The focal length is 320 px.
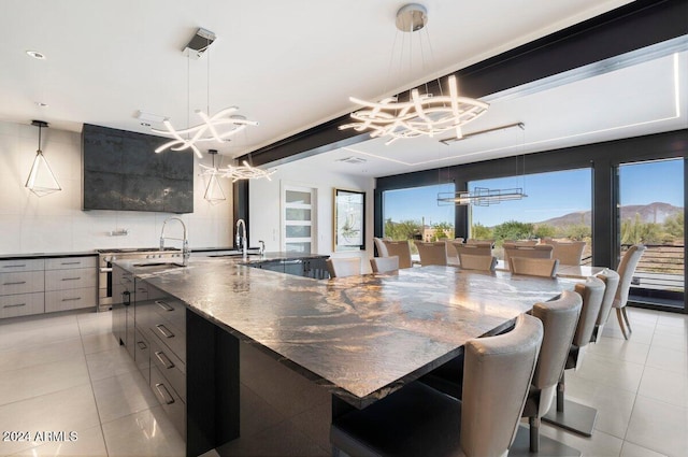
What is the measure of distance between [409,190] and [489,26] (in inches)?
241

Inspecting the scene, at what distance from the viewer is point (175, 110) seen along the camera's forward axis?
3.93 metres

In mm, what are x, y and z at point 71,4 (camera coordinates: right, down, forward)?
(-1827, -1499, 2125)

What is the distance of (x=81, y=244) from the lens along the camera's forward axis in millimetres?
4840

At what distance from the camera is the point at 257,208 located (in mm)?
6535

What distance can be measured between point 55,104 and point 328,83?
131 inches

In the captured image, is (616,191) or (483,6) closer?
(483,6)

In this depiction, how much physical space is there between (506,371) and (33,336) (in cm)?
488

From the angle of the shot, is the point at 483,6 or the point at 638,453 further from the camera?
the point at 483,6

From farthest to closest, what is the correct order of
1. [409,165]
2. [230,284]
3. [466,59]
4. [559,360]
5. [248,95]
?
[409,165]
[248,95]
[466,59]
[230,284]
[559,360]

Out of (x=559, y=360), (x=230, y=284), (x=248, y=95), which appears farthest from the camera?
(x=248, y=95)

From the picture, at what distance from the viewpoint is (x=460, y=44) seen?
251 centimetres

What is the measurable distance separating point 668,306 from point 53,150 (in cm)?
937

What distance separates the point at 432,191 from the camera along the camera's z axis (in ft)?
25.8

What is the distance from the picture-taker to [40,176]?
450 centimetres

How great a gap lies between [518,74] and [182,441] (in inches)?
135

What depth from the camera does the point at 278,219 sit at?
6941 millimetres

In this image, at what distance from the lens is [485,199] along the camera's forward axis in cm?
529

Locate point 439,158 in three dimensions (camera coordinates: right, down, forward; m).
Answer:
(1.96, -1.44, 6.52)

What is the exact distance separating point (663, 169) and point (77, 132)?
901 cm

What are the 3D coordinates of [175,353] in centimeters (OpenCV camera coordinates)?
(-88, 65, 166)

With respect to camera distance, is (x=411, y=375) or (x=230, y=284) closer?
(x=411, y=375)

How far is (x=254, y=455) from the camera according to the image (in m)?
1.33
